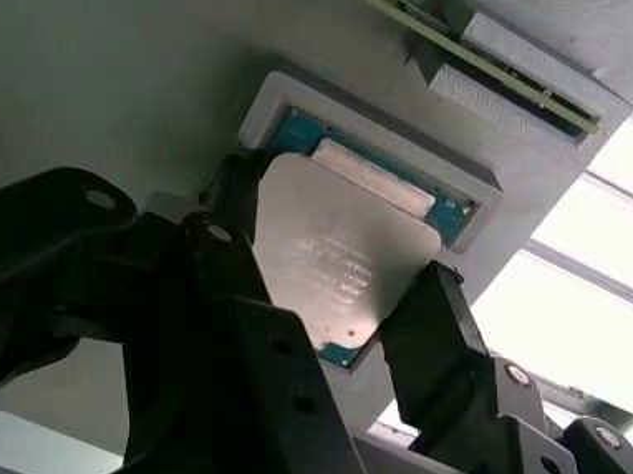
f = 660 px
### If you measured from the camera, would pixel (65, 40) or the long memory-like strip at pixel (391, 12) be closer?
long memory-like strip at pixel (391, 12)

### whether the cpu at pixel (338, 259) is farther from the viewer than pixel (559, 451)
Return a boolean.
true

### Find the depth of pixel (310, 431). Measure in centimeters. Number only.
7.4

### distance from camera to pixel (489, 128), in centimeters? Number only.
14.8

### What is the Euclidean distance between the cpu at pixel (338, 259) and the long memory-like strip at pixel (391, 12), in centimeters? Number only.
5.6

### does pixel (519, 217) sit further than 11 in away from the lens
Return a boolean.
false

